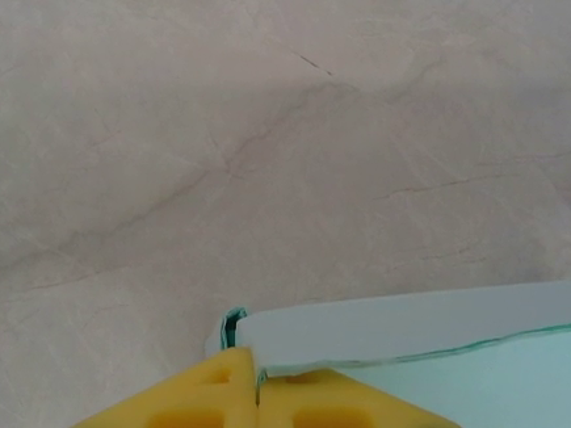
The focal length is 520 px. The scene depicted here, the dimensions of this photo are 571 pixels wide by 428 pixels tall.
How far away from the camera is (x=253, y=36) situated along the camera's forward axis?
9.61 inches

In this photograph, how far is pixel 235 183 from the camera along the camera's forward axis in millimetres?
225

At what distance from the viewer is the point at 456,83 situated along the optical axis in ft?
0.85

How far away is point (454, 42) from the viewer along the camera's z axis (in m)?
0.26

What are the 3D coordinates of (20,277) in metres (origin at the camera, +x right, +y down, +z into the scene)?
(-0.106, 0.025, 0.200)

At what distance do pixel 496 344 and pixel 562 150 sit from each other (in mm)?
194

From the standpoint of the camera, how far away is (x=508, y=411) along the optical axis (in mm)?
105

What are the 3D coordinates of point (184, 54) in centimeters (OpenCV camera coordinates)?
(-4.7, -7.5, 23.5)

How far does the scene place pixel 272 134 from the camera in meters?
0.23

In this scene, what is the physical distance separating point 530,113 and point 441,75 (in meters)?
0.05

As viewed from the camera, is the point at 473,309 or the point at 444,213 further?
the point at 444,213

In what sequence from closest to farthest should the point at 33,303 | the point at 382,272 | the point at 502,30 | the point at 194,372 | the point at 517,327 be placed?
the point at 194,372, the point at 517,327, the point at 33,303, the point at 382,272, the point at 502,30

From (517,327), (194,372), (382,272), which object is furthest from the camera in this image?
(382,272)

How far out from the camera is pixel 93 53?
0.747ft

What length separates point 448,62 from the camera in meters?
0.26

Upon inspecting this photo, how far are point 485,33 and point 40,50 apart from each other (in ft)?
0.72

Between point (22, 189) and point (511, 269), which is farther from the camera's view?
point (511, 269)

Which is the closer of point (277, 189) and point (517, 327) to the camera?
point (517, 327)

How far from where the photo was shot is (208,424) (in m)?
0.07

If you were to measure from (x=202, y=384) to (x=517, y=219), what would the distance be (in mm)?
208

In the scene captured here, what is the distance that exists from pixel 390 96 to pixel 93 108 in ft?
0.46

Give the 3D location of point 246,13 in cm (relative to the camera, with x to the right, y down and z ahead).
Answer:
(-1.9, -9.8, 24.6)

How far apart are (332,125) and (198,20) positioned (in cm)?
8.2
